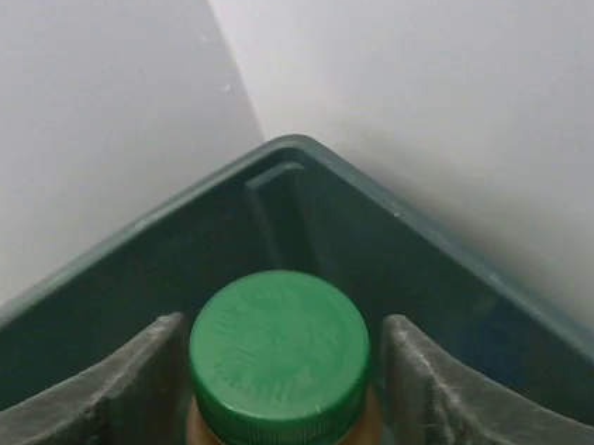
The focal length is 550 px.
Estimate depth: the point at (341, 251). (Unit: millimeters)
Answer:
379mm
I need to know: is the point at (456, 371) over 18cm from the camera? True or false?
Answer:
false
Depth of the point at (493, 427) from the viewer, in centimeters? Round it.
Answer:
7cm
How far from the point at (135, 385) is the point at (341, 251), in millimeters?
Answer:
285mm
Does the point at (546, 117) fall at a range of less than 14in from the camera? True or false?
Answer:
true
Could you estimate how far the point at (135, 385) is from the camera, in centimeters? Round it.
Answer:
10cm
